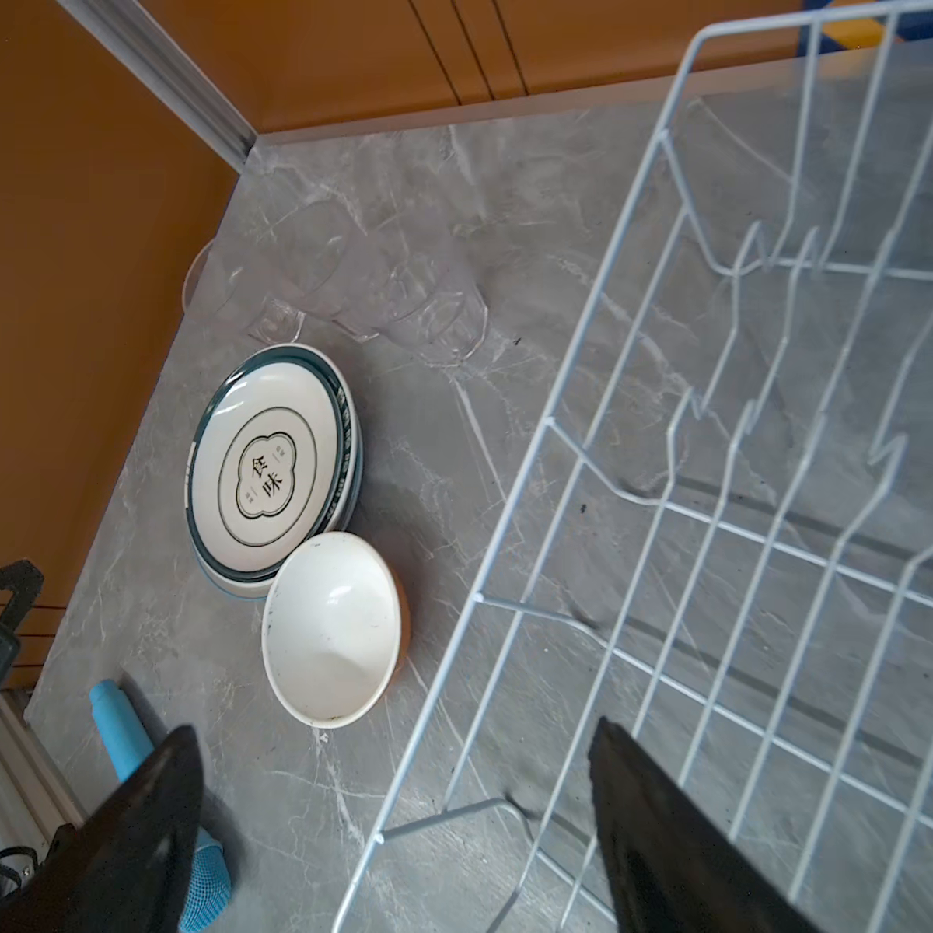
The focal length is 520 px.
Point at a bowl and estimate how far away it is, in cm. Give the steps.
Position in the image: (337, 607)
Opposite edges: (267, 598), (397, 663)
Apparent span = sqrt((397 - 267)^2 + (663 - 598)^2) = 145 px
Actual span: about 10.5 cm
Depth = focal length * actual span / apparent span = 520 * 10.5 / 145 = 37.7 cm
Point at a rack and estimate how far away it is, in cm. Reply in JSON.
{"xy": [866, 630], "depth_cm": 25.5}
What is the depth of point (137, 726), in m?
0.48
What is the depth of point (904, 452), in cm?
26.5
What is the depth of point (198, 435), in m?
0.50
